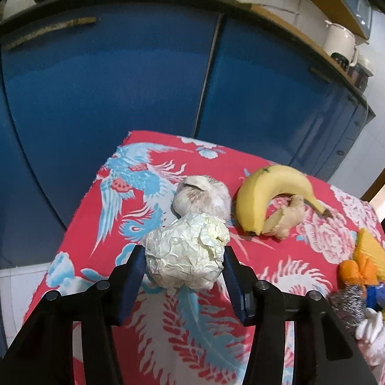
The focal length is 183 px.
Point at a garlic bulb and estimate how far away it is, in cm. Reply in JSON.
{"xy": [202, 197], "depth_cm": 15.5}
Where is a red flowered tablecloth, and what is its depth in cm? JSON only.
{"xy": [301, 261], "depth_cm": 16.2}
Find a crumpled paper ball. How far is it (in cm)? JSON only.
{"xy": [186, 251], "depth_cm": 10.5}
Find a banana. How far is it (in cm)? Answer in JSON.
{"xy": [266, 195], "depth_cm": 17.5}
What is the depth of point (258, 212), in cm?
16.2
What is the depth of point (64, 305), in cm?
6.2
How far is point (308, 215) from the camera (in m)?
0.207
